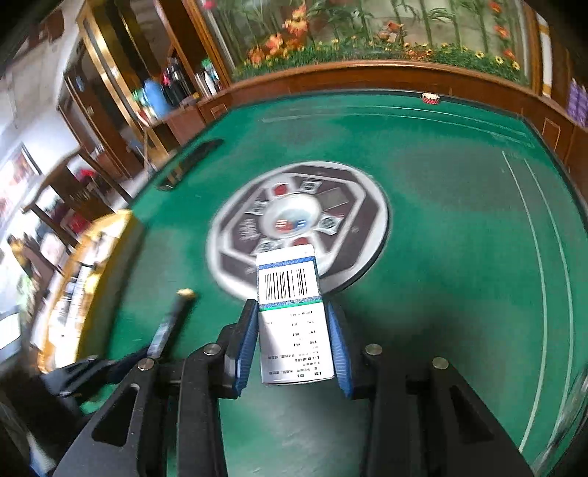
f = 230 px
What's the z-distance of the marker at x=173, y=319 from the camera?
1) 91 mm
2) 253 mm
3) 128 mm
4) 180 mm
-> 4) 180 mm
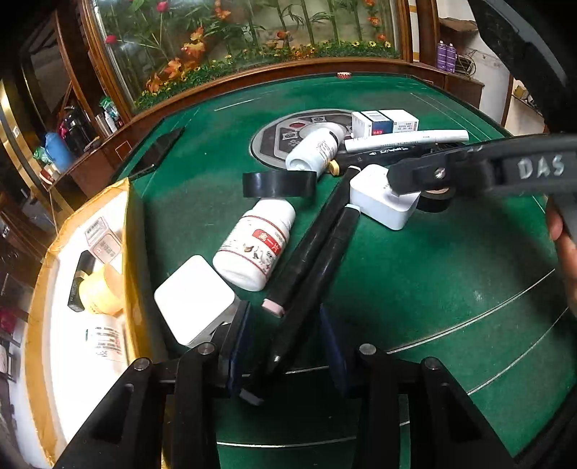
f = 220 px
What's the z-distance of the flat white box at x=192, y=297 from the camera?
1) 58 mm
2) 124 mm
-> 2) 124 mm
